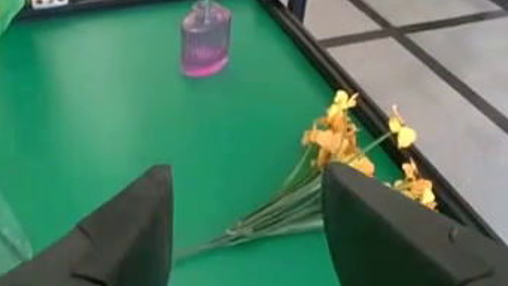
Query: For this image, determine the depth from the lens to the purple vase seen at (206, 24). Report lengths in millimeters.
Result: Approx. 554 millimeters.
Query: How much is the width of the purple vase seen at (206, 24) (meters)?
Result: Approx. 0.055 meters.
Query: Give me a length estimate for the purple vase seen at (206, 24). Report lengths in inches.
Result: Approx. 3.1 inches.
